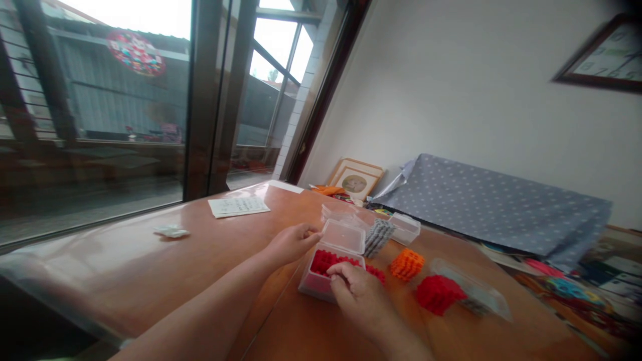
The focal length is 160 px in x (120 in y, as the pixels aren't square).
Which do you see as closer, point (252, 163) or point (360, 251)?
point (360, 251)

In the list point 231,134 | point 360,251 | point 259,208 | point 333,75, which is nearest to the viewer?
point 360,251

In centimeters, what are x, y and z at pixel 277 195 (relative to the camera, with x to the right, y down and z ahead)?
(-21.4, 6.7, 75.9)

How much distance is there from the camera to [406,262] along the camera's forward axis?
43.4 centimetres

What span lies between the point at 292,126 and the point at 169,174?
3.566 feet

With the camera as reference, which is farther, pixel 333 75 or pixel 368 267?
pixel 333 75

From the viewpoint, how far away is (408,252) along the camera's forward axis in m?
0.46

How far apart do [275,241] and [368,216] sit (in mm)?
476

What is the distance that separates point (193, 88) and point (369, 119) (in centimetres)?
128.6

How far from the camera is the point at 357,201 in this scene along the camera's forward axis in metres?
1.58

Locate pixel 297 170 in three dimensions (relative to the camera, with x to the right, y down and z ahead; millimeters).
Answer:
(-255, -201, 1629)

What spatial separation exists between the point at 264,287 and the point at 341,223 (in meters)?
0.27

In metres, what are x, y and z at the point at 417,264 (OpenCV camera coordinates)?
(0.250, 0.279, 0.422)

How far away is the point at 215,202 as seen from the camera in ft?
1.85

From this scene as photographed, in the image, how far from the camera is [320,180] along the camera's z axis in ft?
6.30

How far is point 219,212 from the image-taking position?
527 mm

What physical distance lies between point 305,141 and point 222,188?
3.039 ft

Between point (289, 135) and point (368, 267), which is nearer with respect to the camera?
point (368, 267)

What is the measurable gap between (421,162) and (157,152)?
1.70 metres

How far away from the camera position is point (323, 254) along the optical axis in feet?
1.19

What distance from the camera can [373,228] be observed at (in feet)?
1.58

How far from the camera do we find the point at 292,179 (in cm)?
171.2

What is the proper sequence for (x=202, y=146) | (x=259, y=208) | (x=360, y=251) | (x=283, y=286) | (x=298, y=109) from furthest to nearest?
1. (x=298, y=109)
2. (x=202, y=146)
3. (x=259, y=208)
4. (x=360, y=251)
5. (x=283, y=286)
